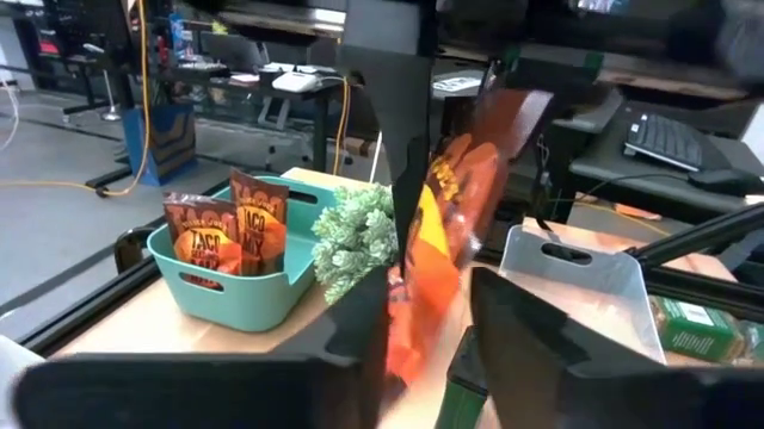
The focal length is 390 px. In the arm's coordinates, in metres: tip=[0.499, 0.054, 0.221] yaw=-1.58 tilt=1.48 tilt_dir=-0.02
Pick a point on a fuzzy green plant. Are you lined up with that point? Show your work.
Fuzzy green plant: pixel (359, 238)
Spot straight below the gripper: (421, 285)
Offset right in the image ≈ -0.023 m
Offset up in the image ≈ 0.221 m
Image right, in the arm's axes = (cos(yaw), sin(yaw)) = (cos(-1.58), sin(-1.58)) = (-0.009, -1.000)
Image up, in the arm's axes = (-sin(yaw), cos(yaw)) = (1.000, -0.009)
Move = offset right · image right + offset up · image up = -0.023 · (-0.009, -1.000) + 0.221 · (1.000, -0.009) = (0.221, 0.021) m
Target = tip + move = (0.499, 0.054) + (0.221, 0.021) = (0.720, 0.075) m
Length of the move = √(0.221² + 0.021²) = 0.222 m
Lined up (within 0.02 m)? 0.222 ≥ 0.02, so no
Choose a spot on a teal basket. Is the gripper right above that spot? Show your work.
Teal basket: pixel (233, 280)
Spot straight below the gripper: (421, 285)
Offset right in the image ≈ -0.127 m
Offset up in the image ≈ 0.186 m
Image right, in the arm's axes = (cos(yaw), sin(yaw)) = (cos(-1.58), sin(-1.58)) = (-0.009, -1.000)
Image up, in the arm's axes = (-sin(yaw), cos(yaw)) = (1.000, -0.009)
Move = offset right · image right + offset up · image up = -0.127 · (-0.009, -1.000) + 0.186 · (1.000, -0.009) = (0.187, 0.125) m
Target = tip + move = (0.499, 0.054) + (0.187, 0.125) = (0.686, 0.179) m
Length of the move = √(0.187² + 0.125²) = 0.225 m
Lined up (within 0.02 m)? 0.225 ≥ 0.02, so no
